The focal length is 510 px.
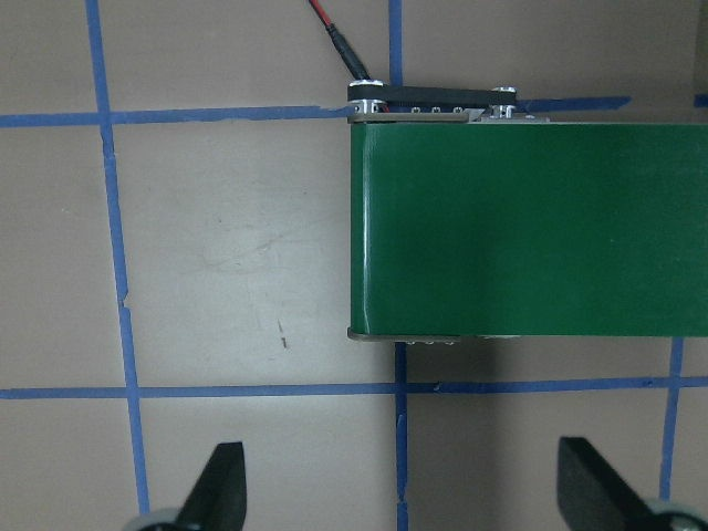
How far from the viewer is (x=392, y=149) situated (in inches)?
13.77

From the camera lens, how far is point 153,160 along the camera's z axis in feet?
1.396

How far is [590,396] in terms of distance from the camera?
45.3 centimetres

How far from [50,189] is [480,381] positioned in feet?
1.324

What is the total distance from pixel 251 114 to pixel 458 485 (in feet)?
1.229

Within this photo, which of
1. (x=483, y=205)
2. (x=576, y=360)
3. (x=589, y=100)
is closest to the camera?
(x=483, y=205)

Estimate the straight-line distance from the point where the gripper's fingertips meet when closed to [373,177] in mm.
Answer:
227

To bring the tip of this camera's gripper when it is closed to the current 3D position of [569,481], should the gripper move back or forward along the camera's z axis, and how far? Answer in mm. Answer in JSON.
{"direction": "back", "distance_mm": 23}

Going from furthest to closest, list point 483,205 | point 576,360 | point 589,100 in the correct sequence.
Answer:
point 576,360 → point 589,100 → point 483,205

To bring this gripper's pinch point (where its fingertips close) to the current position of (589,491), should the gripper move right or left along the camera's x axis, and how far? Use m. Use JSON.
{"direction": "right", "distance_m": 0.044}

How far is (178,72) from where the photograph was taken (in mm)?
413

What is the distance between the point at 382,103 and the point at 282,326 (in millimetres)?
209

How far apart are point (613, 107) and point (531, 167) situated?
0.121m

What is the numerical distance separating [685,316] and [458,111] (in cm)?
21.7

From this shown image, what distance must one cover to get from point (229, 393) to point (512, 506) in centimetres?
28.0

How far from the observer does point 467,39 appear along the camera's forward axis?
40.5cm

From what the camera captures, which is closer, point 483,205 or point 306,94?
point 483,205

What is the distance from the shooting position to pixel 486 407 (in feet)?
1.500

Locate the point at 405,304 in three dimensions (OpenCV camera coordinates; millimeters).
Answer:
(35, 26, 365)

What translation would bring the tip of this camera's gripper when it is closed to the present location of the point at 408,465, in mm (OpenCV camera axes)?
(35, 123, 308)

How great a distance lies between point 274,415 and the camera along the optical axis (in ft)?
1.518

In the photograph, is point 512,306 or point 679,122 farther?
point 679,122

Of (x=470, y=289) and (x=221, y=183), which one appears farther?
(x=221, y=183)

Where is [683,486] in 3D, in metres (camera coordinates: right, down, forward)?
(0.298, 0.200, 0.467)

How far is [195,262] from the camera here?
44.0cm

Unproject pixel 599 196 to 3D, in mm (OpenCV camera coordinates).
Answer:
(167, -49, 355)

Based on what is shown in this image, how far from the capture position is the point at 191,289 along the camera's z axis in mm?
444
